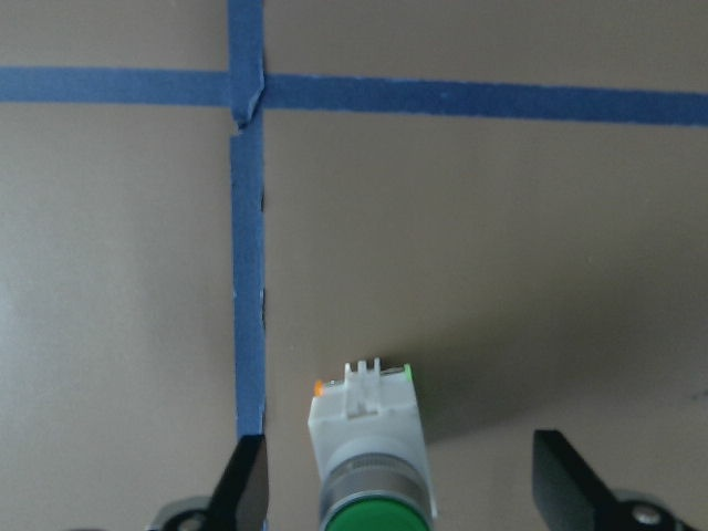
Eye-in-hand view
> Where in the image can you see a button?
x=367, y=439
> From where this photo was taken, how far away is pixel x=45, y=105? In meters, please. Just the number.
0.155
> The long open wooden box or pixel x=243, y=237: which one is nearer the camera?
no long open wooden box in view
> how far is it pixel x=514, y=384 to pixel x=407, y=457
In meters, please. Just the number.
0.058
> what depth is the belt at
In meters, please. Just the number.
not in frame
